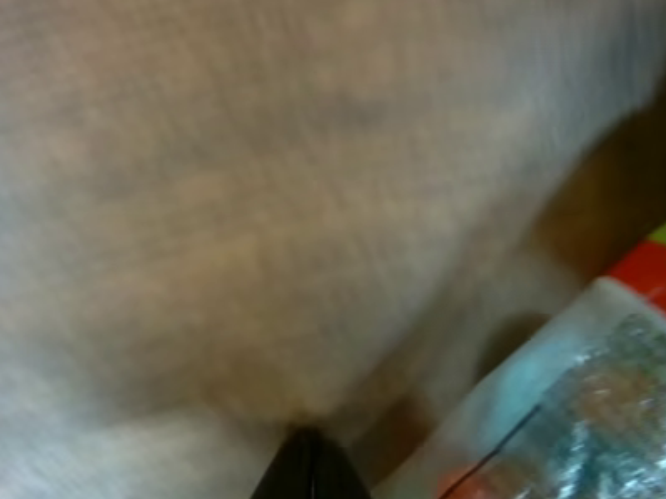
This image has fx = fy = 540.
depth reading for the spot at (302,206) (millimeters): 82
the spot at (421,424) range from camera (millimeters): 98
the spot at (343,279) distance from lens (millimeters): 87
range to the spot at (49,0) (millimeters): 68
